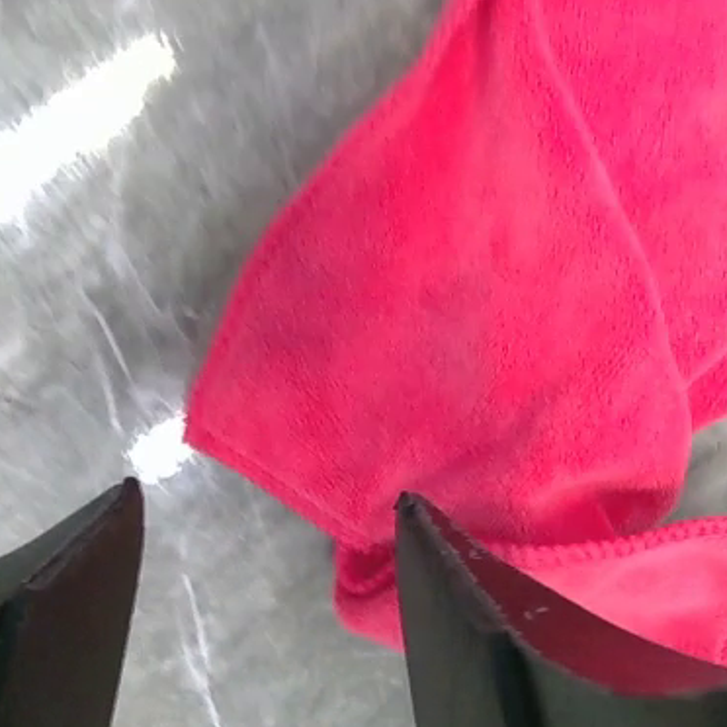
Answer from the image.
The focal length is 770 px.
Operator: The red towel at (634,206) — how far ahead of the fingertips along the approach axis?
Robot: Roughly 8.1 centimeters ahead of the tips.
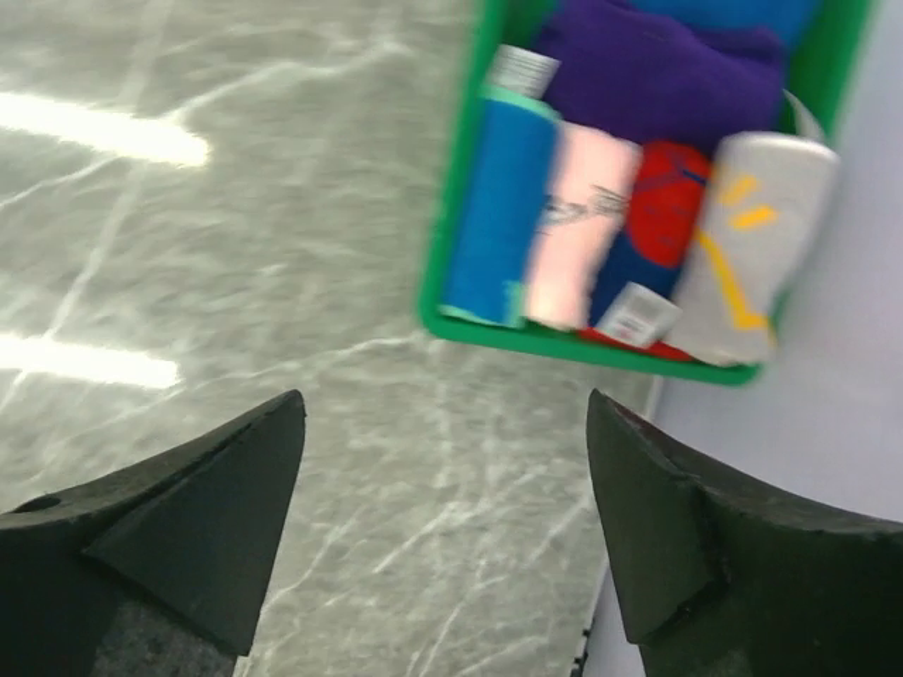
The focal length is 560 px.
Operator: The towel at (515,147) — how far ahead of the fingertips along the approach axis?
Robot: Roughly 20.0 centimeters ahead of the tips.
